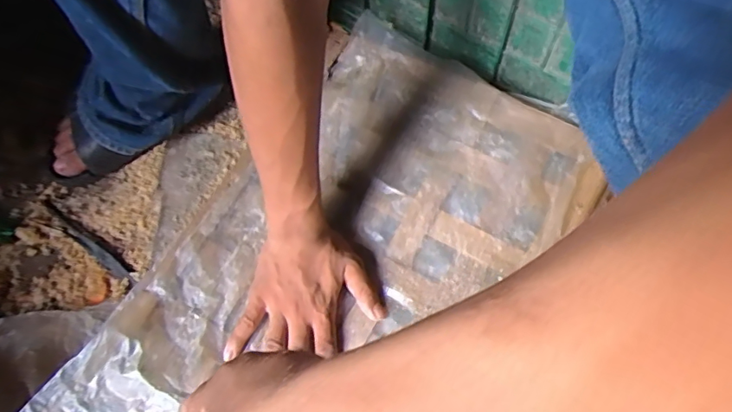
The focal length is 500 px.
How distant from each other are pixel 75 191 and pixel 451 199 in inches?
18.47

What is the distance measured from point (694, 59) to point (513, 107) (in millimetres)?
362

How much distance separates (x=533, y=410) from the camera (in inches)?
3.11

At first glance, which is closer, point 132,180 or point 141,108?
point 141,108

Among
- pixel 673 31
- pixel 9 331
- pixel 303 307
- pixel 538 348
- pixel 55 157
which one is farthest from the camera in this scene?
pixel 55 157

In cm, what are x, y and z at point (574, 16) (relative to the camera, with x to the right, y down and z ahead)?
(14.0, -12.7, 33.7)

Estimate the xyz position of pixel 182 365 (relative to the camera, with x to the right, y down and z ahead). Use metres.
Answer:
(-0.172, 0.149, 0.468)

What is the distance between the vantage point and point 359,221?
526 mm

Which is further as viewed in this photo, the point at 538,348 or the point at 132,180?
the point at 132,180

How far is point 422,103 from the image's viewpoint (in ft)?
1.88

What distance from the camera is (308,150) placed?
390 mm

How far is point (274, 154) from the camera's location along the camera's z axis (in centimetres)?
38.1

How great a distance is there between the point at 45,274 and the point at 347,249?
1.251 ft

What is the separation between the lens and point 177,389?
0.46m

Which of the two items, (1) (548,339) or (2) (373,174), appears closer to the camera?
(1) (548,339)

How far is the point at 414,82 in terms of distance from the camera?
587mm

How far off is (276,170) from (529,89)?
353mm

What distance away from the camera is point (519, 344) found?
8.3cm

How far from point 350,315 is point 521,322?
421 mm

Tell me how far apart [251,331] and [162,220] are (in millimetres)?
203

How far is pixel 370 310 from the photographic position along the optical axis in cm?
48.1

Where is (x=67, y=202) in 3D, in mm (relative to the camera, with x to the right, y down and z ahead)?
(-374, -4, 627)

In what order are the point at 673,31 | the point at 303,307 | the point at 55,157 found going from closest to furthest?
1. the point at 673,31
2. the point at 303,307
3. the point at 55,157
